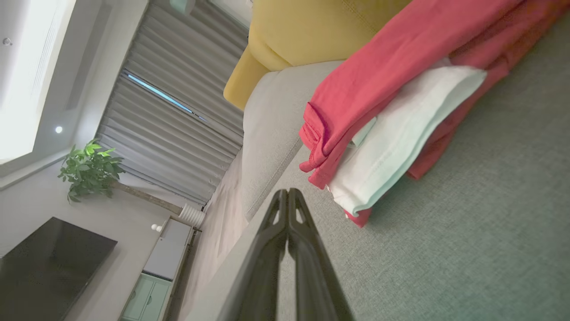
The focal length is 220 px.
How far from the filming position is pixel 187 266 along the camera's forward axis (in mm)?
2827

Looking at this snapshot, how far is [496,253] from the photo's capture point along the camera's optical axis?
4.38 inches

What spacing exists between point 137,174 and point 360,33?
168.11 inches

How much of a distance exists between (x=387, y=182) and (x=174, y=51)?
387.5 cm

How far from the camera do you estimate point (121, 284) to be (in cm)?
224.3

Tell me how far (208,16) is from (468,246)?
3.89 m

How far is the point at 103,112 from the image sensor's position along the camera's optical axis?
10.651 feet

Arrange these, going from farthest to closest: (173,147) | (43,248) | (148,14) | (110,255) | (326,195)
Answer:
(173,147) → (148,14) → (110,255) → (43,248) → (326,195)

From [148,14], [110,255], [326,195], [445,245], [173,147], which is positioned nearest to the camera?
[445,245]

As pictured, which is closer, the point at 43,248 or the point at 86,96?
the point at 43,248

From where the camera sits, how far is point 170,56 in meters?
3.15

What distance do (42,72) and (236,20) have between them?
2.42 meters

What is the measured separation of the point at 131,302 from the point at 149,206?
1773 millimetres

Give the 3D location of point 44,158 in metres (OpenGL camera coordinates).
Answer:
(-3.373, 0.272, -2.910)

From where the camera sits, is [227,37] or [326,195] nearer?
[326,195]

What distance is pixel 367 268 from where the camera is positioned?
16.8 centimetres

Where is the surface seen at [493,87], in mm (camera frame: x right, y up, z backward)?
(151, 66, -153)

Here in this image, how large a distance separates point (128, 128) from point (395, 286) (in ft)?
14.07

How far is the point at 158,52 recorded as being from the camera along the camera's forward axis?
10.188 ft

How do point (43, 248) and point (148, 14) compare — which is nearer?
point (43, 248)

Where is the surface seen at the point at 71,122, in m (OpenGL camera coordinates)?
(-3.177, 0.819, -3.131)

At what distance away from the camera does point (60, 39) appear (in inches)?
86.11

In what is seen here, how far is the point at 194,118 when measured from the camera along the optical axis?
3.55 meters
